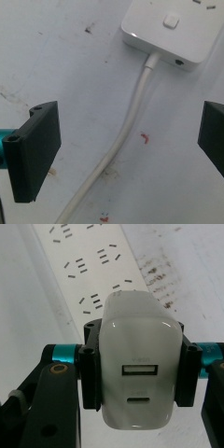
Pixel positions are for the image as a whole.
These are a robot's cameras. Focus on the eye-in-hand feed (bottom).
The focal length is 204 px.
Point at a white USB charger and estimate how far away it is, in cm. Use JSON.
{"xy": [139, 364], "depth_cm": 8.2}
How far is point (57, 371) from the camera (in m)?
0.07
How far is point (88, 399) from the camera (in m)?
0.09
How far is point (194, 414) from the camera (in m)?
0.24
